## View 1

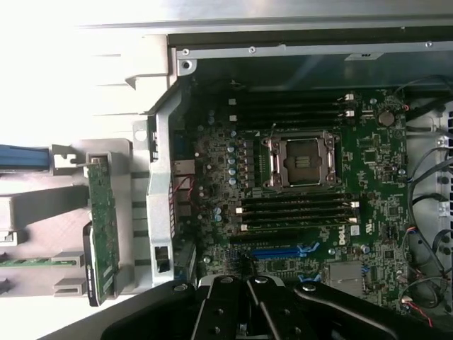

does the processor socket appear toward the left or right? right
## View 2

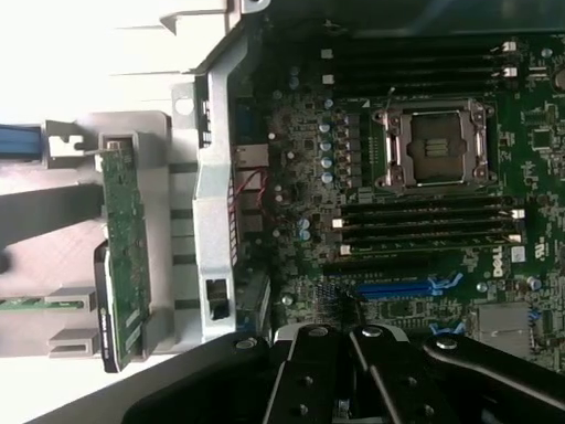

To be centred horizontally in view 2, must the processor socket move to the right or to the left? left
